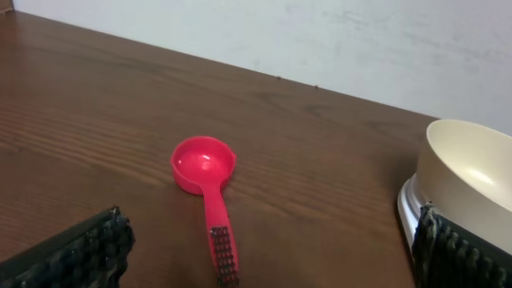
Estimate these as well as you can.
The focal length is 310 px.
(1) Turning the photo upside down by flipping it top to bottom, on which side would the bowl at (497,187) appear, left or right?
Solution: right
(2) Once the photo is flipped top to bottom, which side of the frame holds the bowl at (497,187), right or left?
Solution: right
